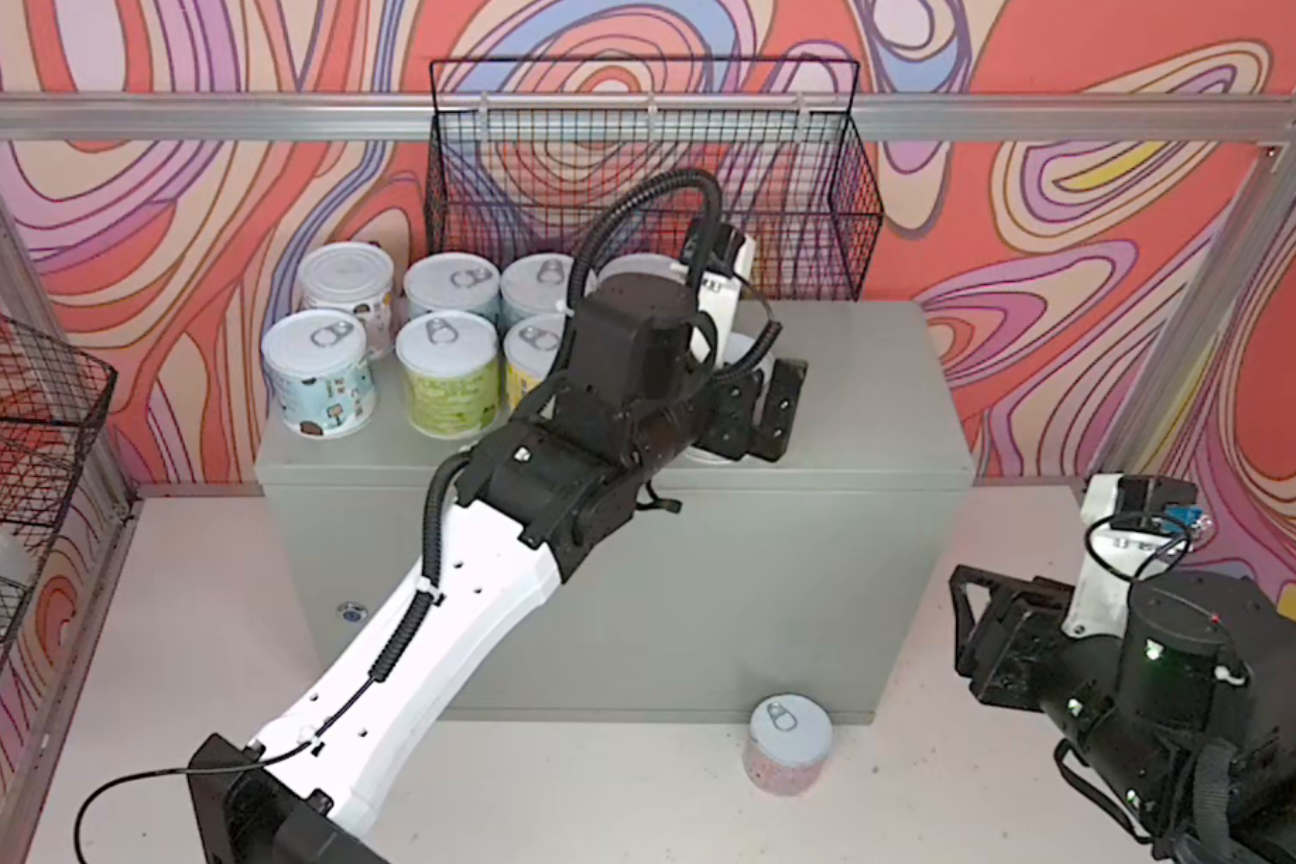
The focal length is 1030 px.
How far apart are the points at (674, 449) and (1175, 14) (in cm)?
65.4
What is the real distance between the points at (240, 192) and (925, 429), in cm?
67.2
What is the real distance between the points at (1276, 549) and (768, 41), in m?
0.673
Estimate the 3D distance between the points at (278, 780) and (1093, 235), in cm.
96.9
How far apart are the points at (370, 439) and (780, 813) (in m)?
0.511
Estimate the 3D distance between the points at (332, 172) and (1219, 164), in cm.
84.0
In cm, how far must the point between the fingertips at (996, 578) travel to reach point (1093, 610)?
9.8
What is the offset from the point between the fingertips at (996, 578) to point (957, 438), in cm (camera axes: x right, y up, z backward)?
1.9, 10.7, -11.6
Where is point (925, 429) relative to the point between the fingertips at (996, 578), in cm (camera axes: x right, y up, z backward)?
-0.4, 11.4, -12.0
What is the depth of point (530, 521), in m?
0.549
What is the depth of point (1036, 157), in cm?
98.4
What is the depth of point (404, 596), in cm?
54.0
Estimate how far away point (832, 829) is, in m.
0.983
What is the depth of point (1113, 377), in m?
1.180
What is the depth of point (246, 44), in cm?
89.4
